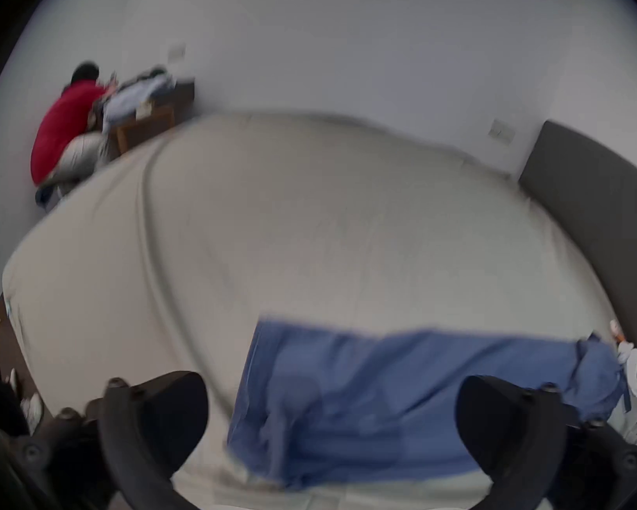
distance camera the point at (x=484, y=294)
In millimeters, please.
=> 300 mm
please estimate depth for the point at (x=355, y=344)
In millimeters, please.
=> 229 mm
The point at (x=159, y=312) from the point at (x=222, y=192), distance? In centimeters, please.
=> 28 cm
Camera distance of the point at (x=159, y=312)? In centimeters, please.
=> 23 cm
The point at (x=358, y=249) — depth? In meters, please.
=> 0.34 m
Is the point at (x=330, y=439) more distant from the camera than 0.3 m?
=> no
